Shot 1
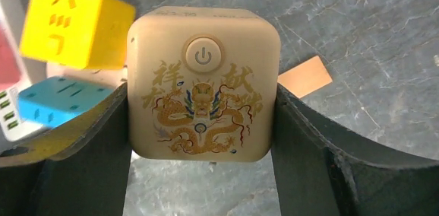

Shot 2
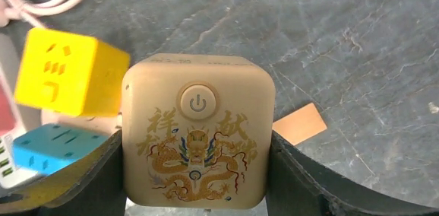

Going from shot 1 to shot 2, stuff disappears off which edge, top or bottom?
bottom

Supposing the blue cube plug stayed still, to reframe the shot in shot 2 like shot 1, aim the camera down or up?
down

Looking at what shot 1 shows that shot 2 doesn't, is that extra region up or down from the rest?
down

